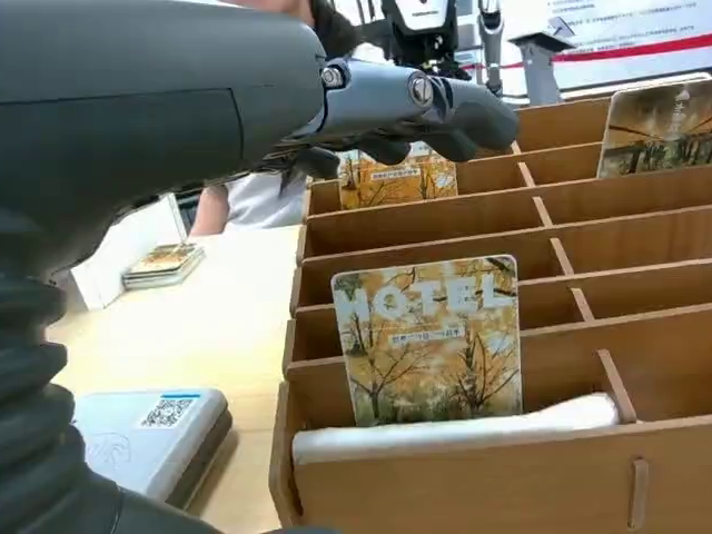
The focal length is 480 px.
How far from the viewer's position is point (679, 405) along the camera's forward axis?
14.8 cm

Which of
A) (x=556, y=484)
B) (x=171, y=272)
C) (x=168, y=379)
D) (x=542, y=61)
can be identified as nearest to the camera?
(x=556, y=484)

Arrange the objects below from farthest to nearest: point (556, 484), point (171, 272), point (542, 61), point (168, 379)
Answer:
point (542, 61), point (171, 272), point (168, 379), point (556, 484)

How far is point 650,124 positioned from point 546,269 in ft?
0.244

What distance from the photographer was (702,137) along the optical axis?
0.188 m

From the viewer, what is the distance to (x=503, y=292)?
131 millimetres

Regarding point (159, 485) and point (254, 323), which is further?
point (254, 323)

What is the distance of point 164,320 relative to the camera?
42.0 centimetres

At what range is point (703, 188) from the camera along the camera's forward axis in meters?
0.194

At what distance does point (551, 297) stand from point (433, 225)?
0.067m

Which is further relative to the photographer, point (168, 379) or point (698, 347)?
point (168, 379)

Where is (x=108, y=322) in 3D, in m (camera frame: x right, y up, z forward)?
(-0.218, -0.049, 0.438)

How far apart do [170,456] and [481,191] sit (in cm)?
18.8

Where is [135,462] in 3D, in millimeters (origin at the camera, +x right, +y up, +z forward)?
(-96, -86, 216)

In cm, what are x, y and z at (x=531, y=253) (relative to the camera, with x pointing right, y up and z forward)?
(7.1, 0.6, 18.7)

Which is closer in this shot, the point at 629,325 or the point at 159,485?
the point at 629,325

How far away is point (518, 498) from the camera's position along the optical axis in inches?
4.86

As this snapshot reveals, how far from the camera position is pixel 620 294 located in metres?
0.157

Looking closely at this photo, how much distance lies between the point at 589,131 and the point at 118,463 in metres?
0.274

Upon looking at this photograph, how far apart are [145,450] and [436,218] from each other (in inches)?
6.60

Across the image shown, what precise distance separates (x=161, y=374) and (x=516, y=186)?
26.0 cm

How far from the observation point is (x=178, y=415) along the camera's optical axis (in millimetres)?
241

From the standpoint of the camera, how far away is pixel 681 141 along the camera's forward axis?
0.189 meters
